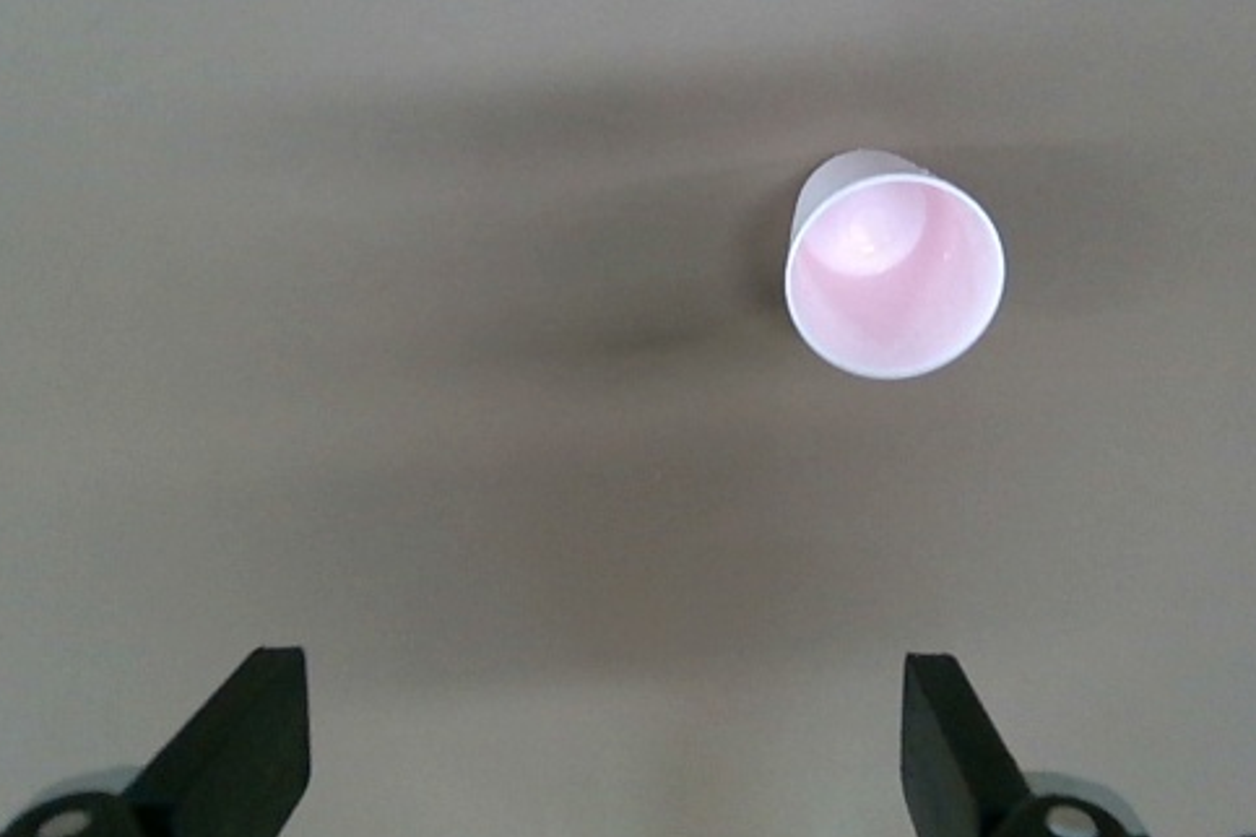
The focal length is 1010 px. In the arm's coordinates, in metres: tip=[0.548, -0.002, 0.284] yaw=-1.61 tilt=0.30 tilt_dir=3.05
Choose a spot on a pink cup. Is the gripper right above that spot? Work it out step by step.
Pink cup: pixel (893, 256)
Where the gripper would land: (657, 189)
Error right in the image ≈ 0.100 m
Error up in the image ≈ -0.030 m
Image right, in the arm's axes = (cos(yaw), sin(yaw)) = (cos(-1.61), sin(-1.61)) = (-0.039, -0.999)
Image up, in the arm's axes = (-sin(yaw), cos(yaw)) = (0.999, -0.039)
Move = error right · image right + error up · image up = 0.100 · (-0.039, -0.999) + (-0.030) · (0.999, -0.039) = (-0.034, -0.099) m
Target = tip + move = (0.548, -0.002) + (-0.034, -0.099) = (0.514, -0.101) m
Distance to move = √((-0.034)² + (-0.099)²) = 0.105 m
Lined up (within 0.02 m)? 0.105 ≥ 0.02, so no
